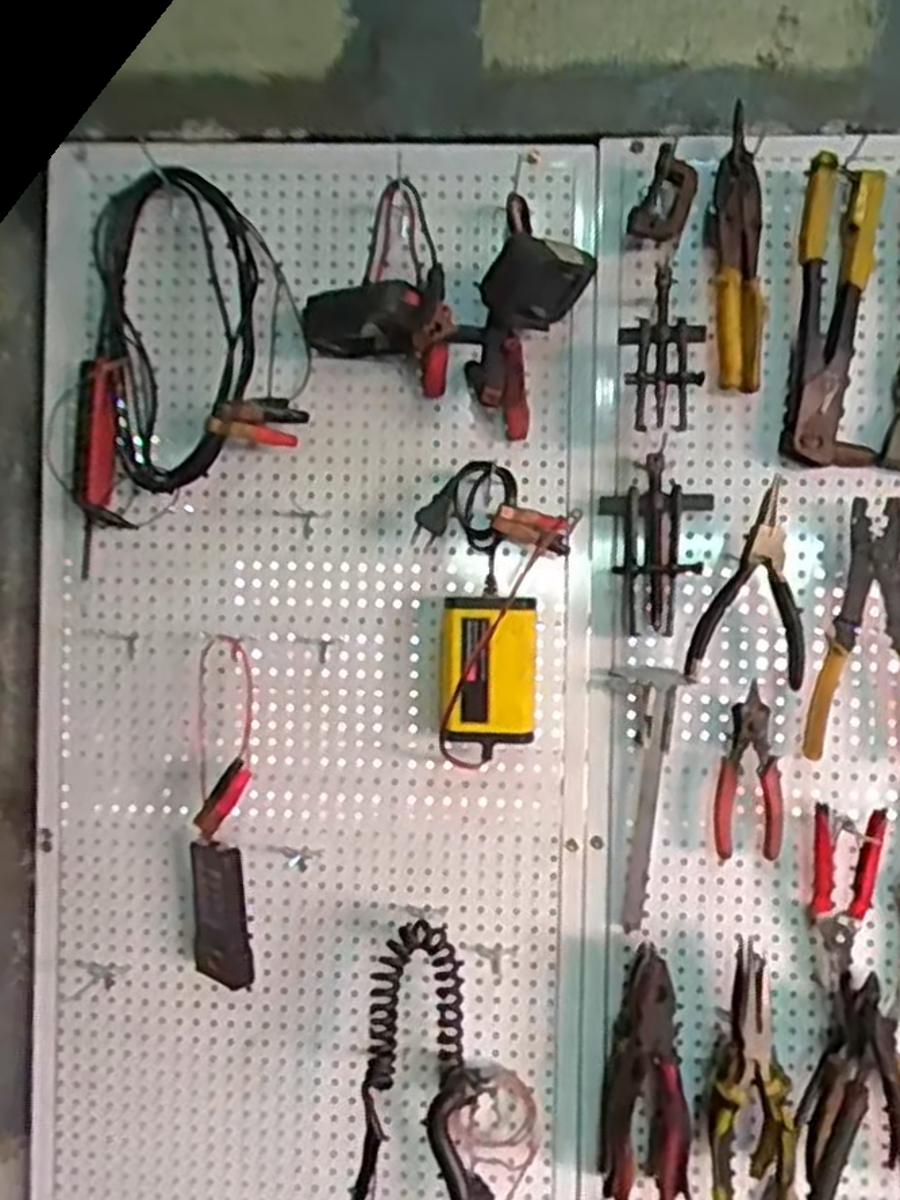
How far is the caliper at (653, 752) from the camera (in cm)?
84.5
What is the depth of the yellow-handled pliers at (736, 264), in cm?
81.4
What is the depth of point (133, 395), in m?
0.770
